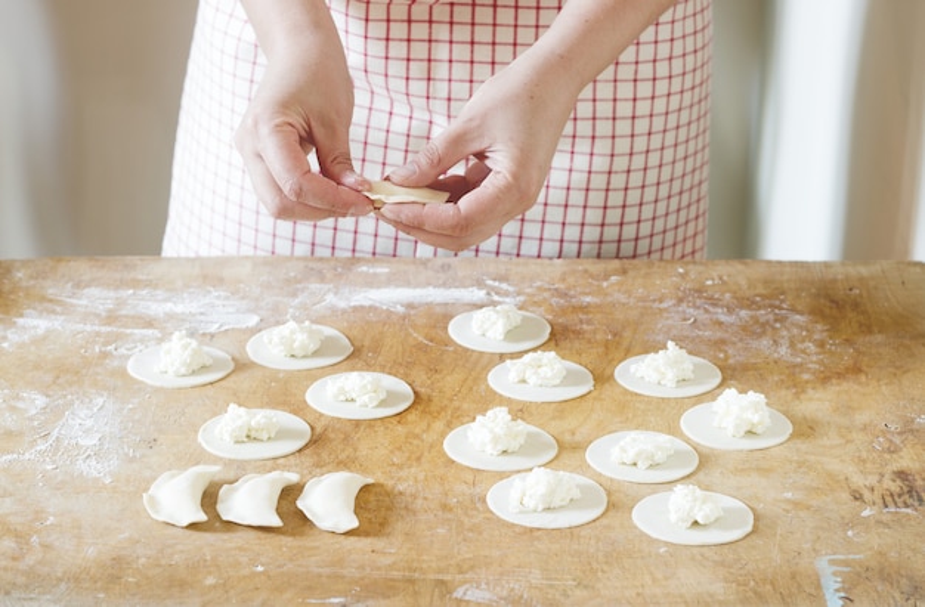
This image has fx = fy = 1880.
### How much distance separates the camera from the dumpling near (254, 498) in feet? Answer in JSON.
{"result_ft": 4.5}

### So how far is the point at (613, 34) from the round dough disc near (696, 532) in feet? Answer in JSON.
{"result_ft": 1.7}

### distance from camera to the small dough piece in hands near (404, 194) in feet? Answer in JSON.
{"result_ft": 5.2}

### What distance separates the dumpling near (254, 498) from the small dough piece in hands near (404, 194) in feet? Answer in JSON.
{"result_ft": 1.1}

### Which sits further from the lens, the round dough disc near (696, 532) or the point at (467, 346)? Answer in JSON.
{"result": "point at (467, 346)"}

